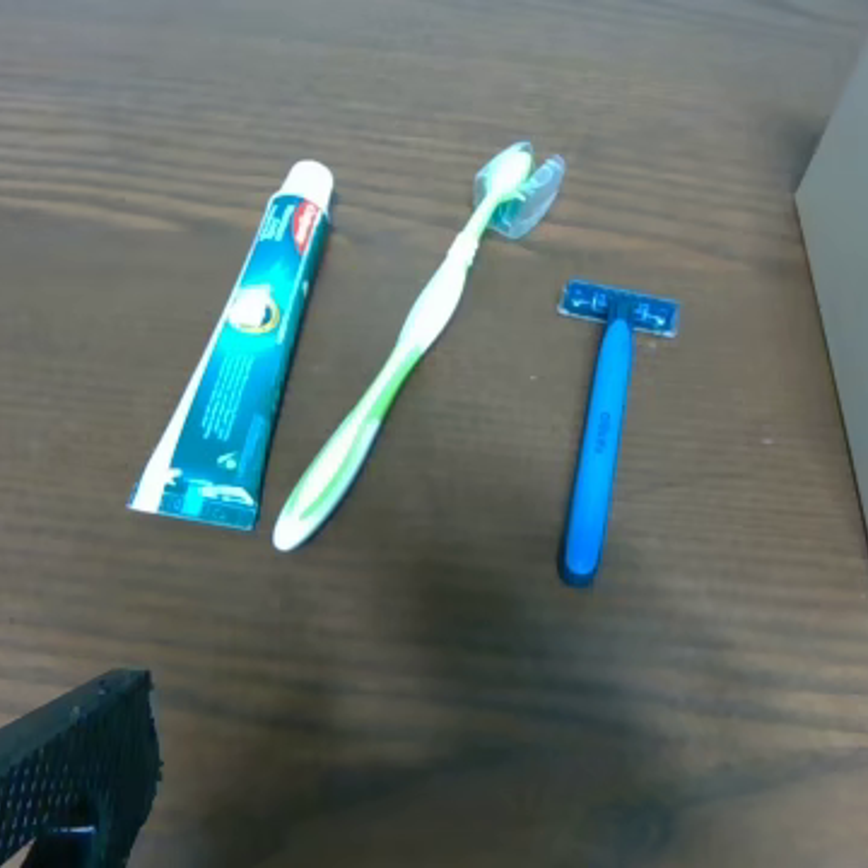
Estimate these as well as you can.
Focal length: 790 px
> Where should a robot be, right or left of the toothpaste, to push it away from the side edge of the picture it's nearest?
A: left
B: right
A
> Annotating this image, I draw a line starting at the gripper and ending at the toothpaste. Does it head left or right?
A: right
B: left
B
